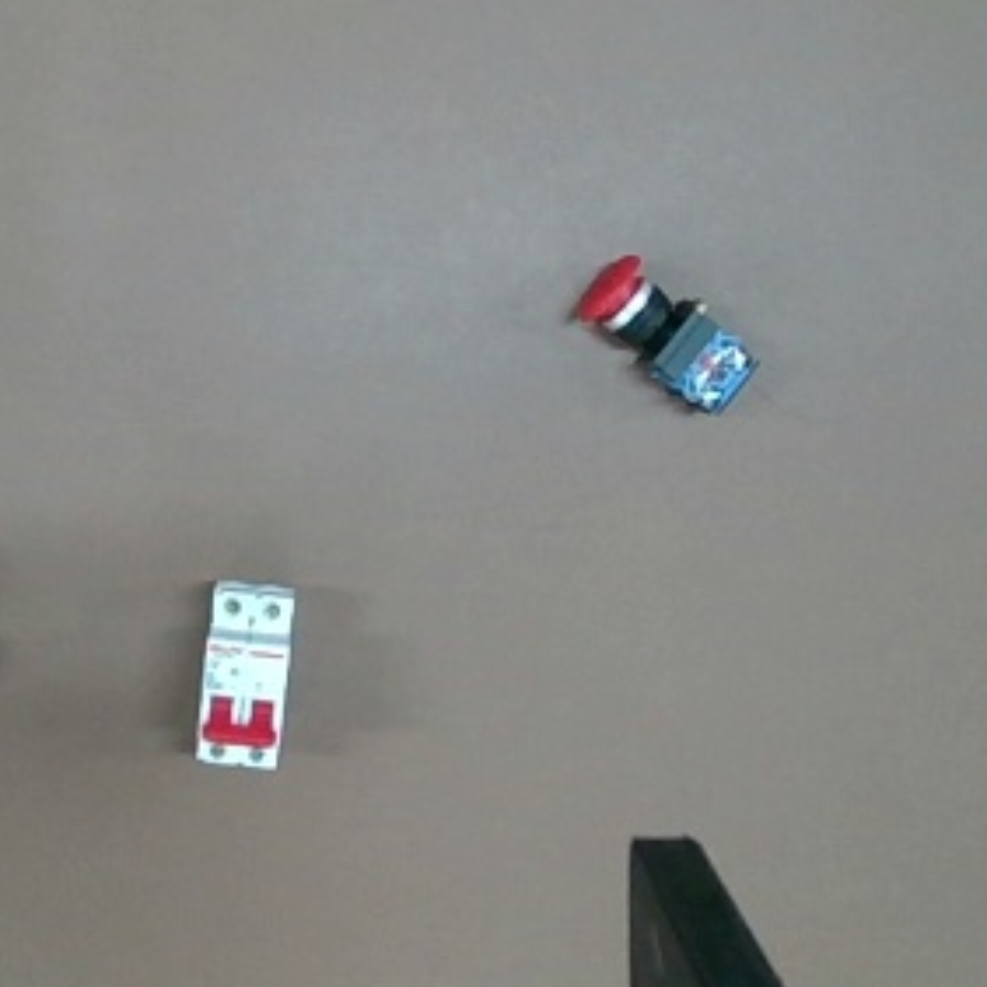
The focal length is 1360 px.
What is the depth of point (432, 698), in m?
0.641
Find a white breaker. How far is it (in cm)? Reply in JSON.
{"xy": [253, 614], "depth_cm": 59.4}
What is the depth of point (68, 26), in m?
0.634
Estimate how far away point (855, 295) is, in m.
0.642
